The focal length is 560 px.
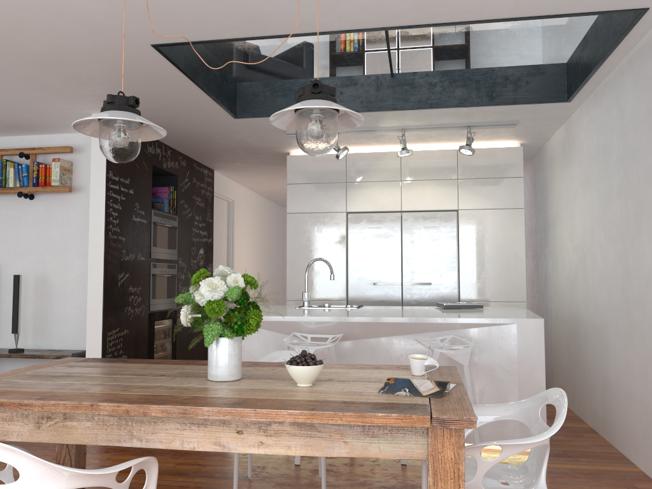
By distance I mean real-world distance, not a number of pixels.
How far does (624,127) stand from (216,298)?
285cm

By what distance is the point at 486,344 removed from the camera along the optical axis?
370 cm

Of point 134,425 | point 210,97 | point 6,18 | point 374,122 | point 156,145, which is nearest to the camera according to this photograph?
point 134,425

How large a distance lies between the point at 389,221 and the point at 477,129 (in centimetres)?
125

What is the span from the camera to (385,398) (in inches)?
72.7

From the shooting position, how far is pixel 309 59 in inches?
170

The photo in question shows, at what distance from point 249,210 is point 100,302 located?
4200 mm

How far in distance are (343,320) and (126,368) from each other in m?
1.69

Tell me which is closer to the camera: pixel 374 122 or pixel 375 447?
pixel 375 447

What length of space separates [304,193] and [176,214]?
138cm

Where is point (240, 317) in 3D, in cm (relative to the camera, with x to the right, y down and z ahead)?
(-32, 28, 214)

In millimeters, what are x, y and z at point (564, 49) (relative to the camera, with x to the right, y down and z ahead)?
(1751, -1429, 4147)

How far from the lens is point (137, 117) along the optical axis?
2259 millimetres

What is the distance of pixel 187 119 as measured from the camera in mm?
4866

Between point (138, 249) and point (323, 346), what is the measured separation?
7.85ft

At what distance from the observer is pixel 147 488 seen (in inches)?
72.3

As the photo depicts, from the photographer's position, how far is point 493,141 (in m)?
5.63

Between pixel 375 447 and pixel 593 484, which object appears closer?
pixel 375 447

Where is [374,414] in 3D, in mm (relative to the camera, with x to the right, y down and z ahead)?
(141, 491, 1633)

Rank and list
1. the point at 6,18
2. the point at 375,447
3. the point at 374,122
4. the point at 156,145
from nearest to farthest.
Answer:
the point at 375,447 → the point at 6,18 → the point at 374,122 → the point at 156,145

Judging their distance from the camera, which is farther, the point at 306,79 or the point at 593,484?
the point at 306,79

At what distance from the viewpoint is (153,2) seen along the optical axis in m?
2.82

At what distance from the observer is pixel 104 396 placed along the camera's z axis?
1.88 metres
